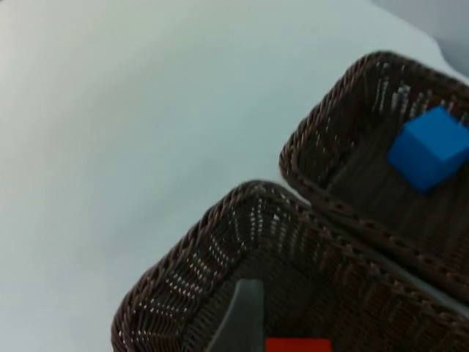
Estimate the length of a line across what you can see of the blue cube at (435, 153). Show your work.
Physical span ≈ 6.9 cm
Endpoints: (404, 124), (455, 171)
Span in the image = √((455 - 404)² + (171 - 124)²) = 69 px
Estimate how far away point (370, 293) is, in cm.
36.8
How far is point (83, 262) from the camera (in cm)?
43.8
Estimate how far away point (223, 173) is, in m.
0.481
